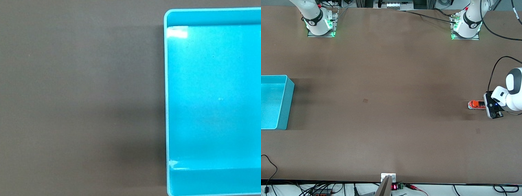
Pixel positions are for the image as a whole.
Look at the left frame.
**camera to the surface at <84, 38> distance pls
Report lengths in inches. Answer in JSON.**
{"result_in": 21.0}

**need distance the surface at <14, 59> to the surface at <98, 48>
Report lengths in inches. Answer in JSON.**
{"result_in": 6.6}

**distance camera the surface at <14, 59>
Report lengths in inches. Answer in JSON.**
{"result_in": 21.4}

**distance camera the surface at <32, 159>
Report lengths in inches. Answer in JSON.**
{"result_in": 22.3}

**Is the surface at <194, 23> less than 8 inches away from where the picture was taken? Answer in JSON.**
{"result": false}

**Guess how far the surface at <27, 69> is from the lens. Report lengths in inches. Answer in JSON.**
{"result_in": 21.5}

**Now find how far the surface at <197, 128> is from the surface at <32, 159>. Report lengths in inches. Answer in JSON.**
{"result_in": 13.9}

